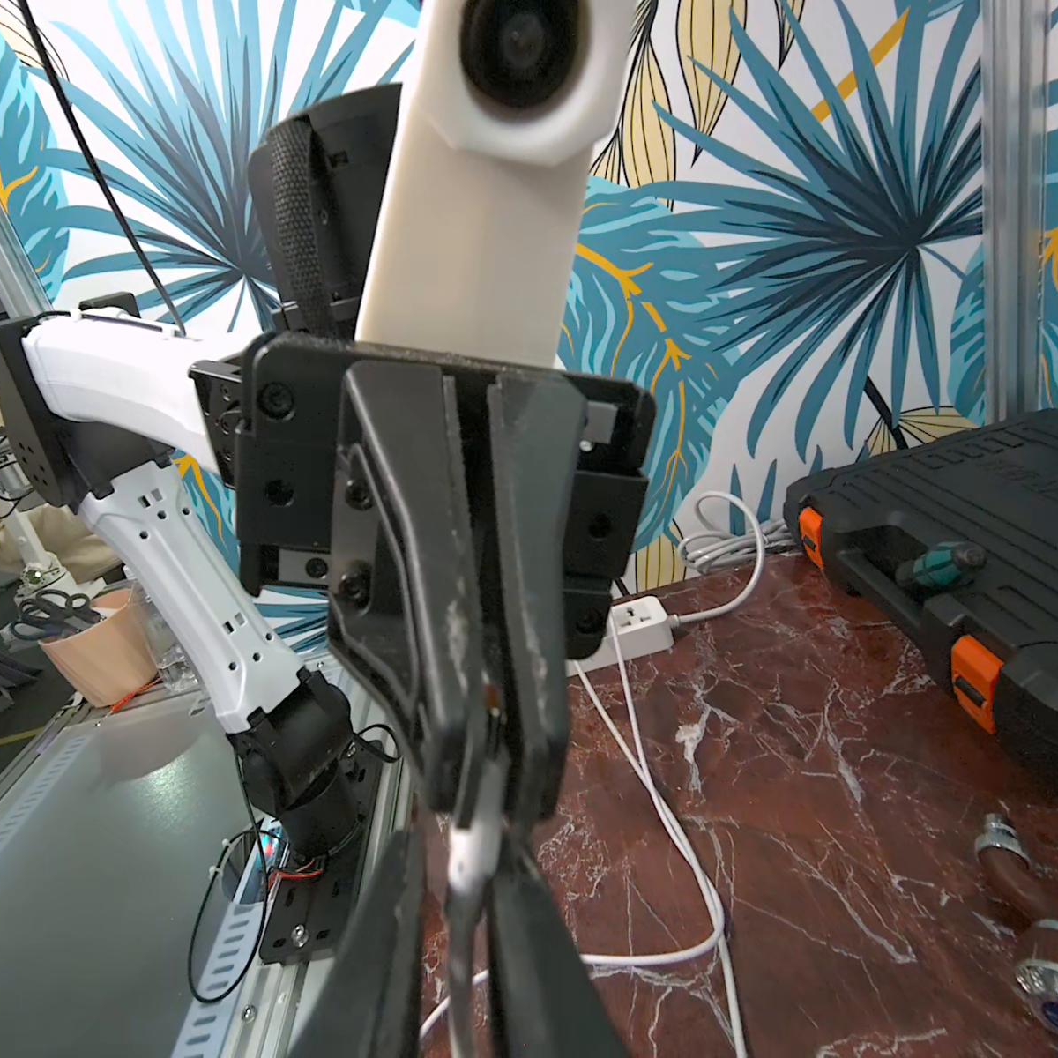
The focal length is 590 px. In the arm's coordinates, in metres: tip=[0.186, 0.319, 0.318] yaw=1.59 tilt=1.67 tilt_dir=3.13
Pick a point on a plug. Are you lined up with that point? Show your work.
Plug: at (476, 857)
Going straight down, the gripper lands at: (455, 859)
Gap right in the picture ≈ 0.008 m
Gap up in the picture ≈ -0.016 m
Picture right, in the arm's axes = (cos(yaw), sin(yaw)) = (cos(1.59), sin(1.59)) = (-0.019, 1.000)
Picture up, in the arm's axes = (-sin(yaw), cos(yaw)) = (-1.000, -0.019)
Move = gap right × picture right + gap up × picture up = 0.008 × (-0.019, 1.000) + (-0.016) × (-1.000, -0.019) = (0.016, 0.008) m
Goal = tip + move = (0.186, 0.319) + (0.016, 0.008) = (0.202, 0.327) m
Length of the move = √(0.016² + 0.008²) = 0.018 m
Lined up (within 0.02 m)? 0.018 < 0.02, so yes
